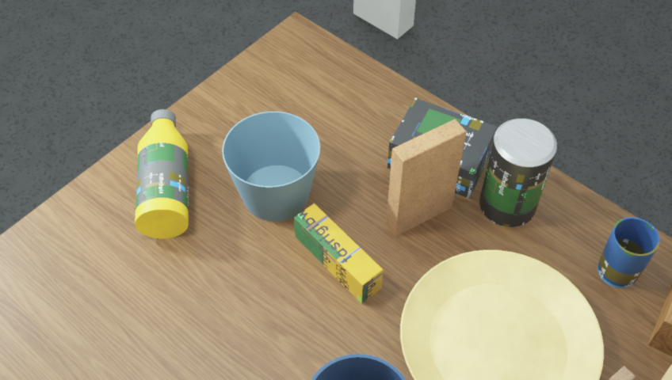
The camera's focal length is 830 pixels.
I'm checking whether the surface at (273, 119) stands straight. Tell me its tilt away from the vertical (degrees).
8
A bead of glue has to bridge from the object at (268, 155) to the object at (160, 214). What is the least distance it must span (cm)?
5.5
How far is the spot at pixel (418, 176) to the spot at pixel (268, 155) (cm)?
20.4
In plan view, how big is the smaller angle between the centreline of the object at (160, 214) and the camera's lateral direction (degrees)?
84
